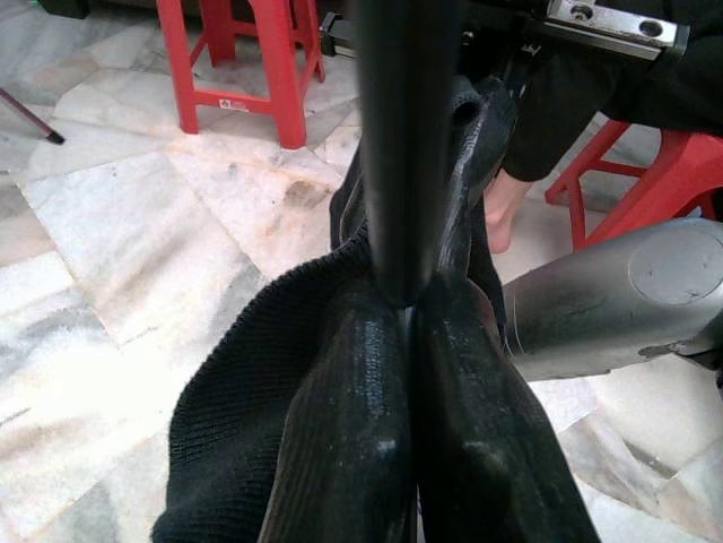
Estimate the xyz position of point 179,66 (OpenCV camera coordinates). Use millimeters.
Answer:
(-447, -470, 1067)

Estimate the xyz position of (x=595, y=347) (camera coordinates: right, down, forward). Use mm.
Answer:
(151, 54, 304)

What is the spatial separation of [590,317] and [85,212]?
3.669 feet

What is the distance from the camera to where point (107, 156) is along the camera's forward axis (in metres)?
1.152

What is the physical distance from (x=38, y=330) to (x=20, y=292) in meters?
0.106

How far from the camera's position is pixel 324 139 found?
48.86 inches

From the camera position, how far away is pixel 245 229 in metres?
1.067

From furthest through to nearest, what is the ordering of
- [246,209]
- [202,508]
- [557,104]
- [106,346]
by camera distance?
[246,209], [106,346], [557,104], [202,508]

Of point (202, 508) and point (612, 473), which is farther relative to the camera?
point (612, 473)

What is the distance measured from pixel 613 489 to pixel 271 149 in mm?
1078

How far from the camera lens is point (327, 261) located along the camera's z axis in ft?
0.300

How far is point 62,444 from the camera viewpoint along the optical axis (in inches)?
31.53

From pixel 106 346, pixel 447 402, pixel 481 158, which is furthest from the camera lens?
pixel 106 346

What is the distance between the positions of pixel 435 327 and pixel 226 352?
0.171ft

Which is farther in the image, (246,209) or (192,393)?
(246,209)

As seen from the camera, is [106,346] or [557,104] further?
[106,346]

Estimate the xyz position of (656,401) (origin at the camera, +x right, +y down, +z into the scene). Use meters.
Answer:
(0.594, 0.278, 0.942)

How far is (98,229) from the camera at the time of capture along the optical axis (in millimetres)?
1035

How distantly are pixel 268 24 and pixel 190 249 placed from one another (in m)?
0.505

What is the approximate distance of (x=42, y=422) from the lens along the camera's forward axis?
816mm

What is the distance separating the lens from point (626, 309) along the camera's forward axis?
280mm

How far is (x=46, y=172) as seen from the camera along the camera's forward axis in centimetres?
110.8
